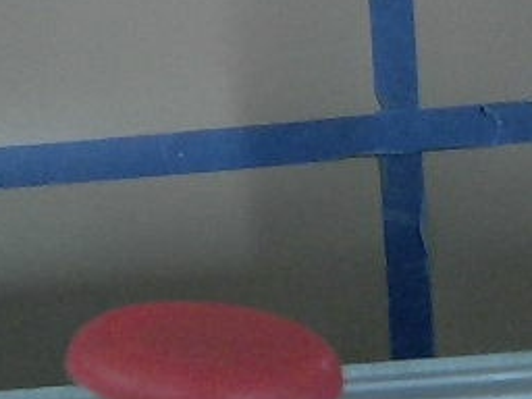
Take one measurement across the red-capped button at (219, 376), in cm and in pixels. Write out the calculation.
Actual size ≈ 3.9 cm
Opposite edges: (71, 376), (341, 376)
Size in the image = 341 - 71 = 270 px
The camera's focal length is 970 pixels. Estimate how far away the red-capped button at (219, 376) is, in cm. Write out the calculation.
Depth = focal length · actual size / size in the image = 970 · 3.9 / 270 = 14.0 cm
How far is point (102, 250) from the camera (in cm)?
23.2
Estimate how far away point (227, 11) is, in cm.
22.8
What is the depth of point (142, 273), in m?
0.231
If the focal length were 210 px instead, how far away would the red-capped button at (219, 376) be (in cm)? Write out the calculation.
Depth = focal length · actual size / size in the image = 210 · 3.9 / 270 = 3.0 cm
